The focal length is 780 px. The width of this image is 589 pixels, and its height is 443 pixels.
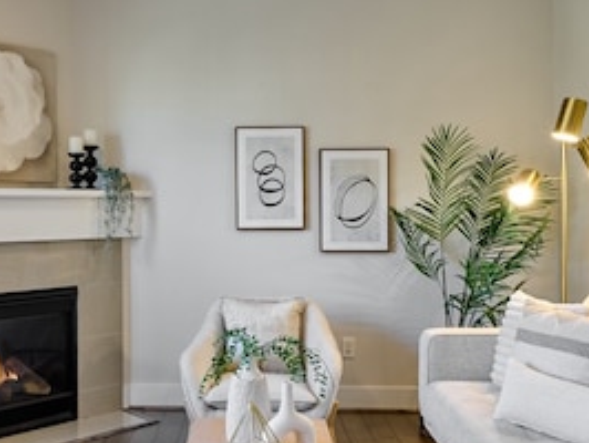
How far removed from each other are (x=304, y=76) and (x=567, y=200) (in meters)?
1.67

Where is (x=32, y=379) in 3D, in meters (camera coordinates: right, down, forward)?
(-1.51, 0.91, 4.27)

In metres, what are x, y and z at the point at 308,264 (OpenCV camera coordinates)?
(0.07, 0.27, 4.77)

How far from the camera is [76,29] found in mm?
4680

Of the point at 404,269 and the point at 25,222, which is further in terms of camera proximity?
the point at 404,269

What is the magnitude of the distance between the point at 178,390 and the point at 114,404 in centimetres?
40

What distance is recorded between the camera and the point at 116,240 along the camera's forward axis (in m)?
4.66

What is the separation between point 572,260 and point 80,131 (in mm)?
2967

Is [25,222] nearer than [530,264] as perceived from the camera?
Yes

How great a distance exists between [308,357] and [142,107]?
1890mm

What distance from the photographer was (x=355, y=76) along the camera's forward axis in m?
4.83

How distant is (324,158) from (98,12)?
1.62 metres

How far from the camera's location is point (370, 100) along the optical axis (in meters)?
4.83

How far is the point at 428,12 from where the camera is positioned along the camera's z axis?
4.86 meters

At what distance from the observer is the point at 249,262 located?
474 centimetres

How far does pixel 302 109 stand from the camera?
4803mm

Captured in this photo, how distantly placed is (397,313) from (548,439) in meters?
2.14

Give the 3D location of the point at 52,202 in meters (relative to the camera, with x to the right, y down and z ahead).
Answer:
(-1.35, -0.10, 4.21)

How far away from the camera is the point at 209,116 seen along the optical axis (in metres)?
4.76

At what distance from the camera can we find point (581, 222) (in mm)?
4530
